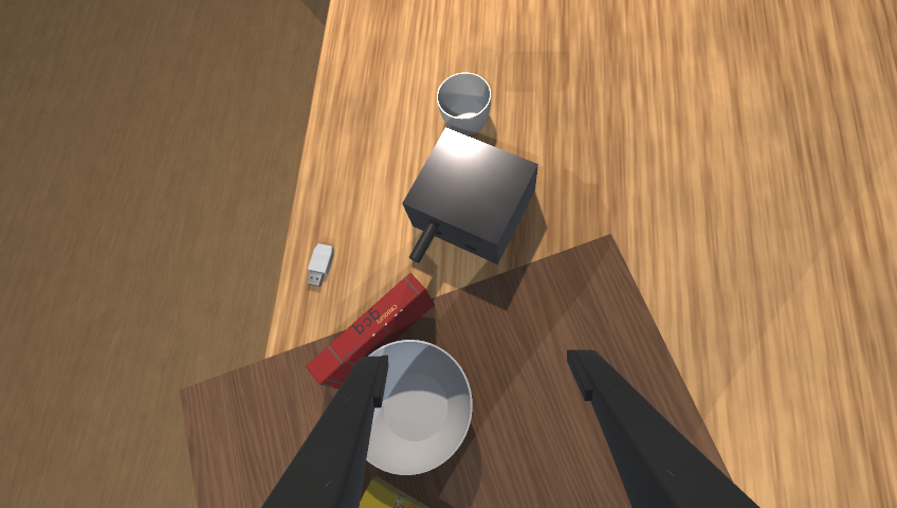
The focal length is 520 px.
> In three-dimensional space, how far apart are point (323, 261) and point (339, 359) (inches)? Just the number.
4
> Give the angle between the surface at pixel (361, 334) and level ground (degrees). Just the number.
0
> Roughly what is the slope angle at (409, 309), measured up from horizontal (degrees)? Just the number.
89
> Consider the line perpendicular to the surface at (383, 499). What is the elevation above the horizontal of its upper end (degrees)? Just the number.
90
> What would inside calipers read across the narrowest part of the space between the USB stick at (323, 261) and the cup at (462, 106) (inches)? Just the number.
6
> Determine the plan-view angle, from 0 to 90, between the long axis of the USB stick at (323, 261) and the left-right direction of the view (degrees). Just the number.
76
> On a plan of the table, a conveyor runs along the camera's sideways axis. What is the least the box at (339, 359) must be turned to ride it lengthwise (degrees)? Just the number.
42
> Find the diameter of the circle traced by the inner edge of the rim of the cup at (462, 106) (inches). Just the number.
2
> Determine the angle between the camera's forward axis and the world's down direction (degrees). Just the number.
20
